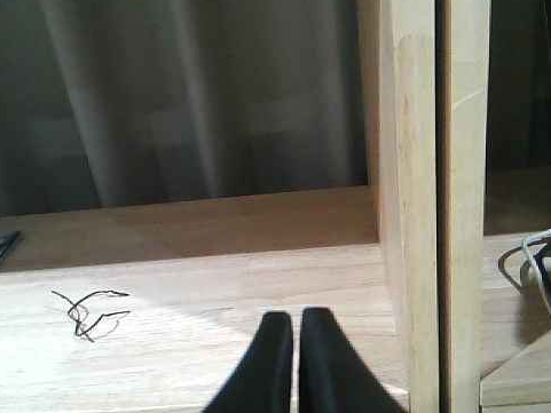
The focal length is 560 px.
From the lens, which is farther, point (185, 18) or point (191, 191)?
point (191, 191)

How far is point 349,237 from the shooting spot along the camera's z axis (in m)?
0.508

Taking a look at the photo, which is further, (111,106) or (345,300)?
(111,106)

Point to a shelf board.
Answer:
(172, 333)

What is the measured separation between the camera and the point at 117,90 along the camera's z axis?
2.142 feet

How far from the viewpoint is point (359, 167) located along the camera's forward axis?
26.28 inches

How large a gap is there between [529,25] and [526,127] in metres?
0.111

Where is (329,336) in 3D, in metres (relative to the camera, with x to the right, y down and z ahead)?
(0.010, 0.023, 0.101)

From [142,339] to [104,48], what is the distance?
14.10 inches

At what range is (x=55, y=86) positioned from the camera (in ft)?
2.157

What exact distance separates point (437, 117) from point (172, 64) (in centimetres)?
43.4

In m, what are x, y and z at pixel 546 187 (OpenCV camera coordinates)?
(0.265, -0.019, 0.548)

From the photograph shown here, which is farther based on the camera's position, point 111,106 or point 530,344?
point 111,106

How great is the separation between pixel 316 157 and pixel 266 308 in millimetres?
295

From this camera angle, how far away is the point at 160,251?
1.741 feet

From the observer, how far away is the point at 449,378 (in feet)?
1.070

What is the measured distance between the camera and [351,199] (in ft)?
1.912

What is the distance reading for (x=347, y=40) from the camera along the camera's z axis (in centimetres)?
61.5
